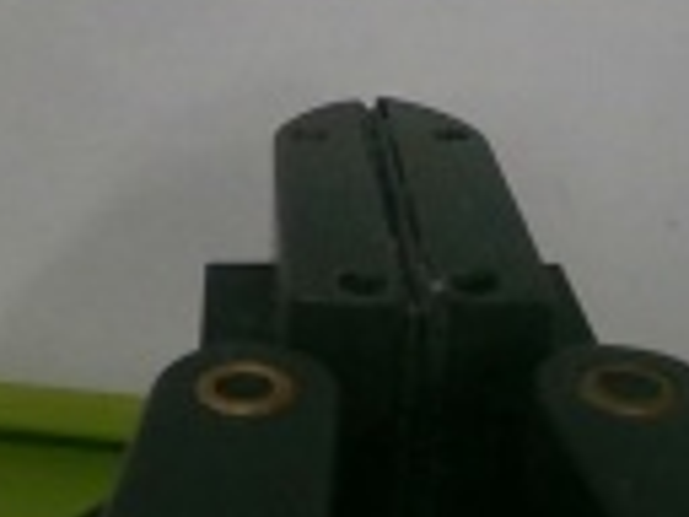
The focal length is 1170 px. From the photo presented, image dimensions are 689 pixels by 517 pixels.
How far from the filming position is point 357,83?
122 mm

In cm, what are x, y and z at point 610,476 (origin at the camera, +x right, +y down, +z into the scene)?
(1.4, 1.1, 6.4)

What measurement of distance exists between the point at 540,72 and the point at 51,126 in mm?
51

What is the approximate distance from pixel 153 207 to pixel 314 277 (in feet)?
0.145

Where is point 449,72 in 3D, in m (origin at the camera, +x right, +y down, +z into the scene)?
(0.011, -0.020, 0.123)

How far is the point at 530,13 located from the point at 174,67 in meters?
0.038

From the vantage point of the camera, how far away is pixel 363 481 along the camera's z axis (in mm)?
78

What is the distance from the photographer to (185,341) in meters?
0.113

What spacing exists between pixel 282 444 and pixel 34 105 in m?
0.067

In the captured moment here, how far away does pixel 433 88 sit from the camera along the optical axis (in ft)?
0.400

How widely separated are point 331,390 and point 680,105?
2.68 inches

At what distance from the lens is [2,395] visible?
0.105 metres

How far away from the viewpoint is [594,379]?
0.072 m

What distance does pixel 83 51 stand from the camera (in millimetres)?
121

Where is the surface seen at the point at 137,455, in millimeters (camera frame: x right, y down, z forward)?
(-11, 10, 64)

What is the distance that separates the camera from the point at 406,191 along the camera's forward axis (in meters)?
0.085

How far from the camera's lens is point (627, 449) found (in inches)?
2.61
